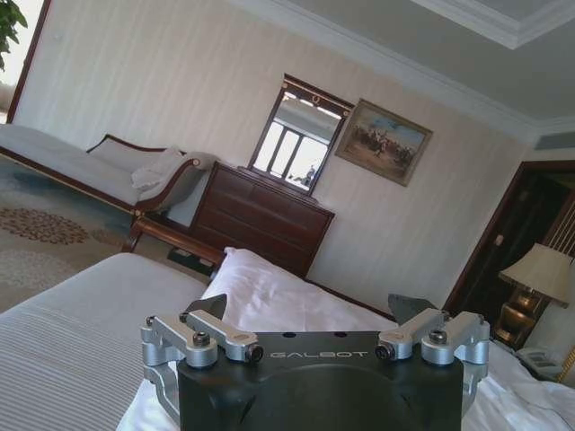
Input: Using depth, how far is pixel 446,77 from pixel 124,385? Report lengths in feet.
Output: The vector from pixel 446,77 to pixel 124,385 has a length of 11.8 feet.
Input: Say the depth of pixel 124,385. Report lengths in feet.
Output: Seen from the camera, pixel 124,385 lies at a depth of 2.9 feet.
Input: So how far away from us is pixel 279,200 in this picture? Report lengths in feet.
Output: Relative to the camera, pixel 279,200 sits at a depth of 10.3 feet.
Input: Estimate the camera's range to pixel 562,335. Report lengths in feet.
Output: The estimated depth of pixel 562,335 from the camera is 7.5 feet.
